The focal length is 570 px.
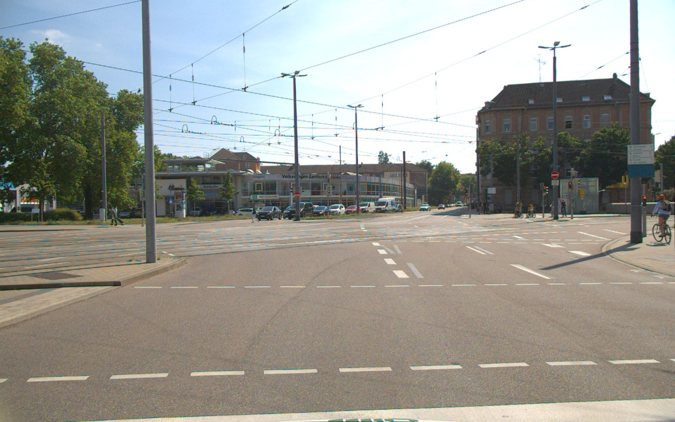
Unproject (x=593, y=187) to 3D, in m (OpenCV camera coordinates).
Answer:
(30.83, -2.37, 69.90)

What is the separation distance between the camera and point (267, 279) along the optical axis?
12.3 metres

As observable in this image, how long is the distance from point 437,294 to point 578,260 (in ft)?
27.2

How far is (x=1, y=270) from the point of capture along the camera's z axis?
46.3 ft

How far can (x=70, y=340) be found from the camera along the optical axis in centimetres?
652

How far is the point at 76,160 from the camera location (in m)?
63.3

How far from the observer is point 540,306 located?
353 inches

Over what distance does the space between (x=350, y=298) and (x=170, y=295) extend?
3.13 m

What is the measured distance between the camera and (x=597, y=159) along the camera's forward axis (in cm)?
7729

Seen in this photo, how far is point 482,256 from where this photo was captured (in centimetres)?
1770

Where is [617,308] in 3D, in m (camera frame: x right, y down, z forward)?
(4.26, 1.49, 8.80)

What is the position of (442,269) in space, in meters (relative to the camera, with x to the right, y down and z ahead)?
(2.48, 1.49, 14.24)

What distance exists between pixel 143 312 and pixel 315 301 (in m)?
2.66

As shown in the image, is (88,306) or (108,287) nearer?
(88,306)

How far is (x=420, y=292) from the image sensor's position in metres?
10.5

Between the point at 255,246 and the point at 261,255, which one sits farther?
the point at 255,246

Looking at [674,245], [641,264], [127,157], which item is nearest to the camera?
[641,264]

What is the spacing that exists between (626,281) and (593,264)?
138 inches

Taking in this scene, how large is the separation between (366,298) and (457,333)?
2990 millimetres

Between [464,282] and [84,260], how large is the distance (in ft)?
36.7

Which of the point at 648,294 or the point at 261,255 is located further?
the point at 261,255

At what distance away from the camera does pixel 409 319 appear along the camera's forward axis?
7826mm

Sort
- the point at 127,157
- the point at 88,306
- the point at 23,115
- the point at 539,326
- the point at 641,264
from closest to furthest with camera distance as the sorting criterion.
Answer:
the point at 539,326
the point at 88,306
the point at 641,264
the point at 23,115
the point at 127,157
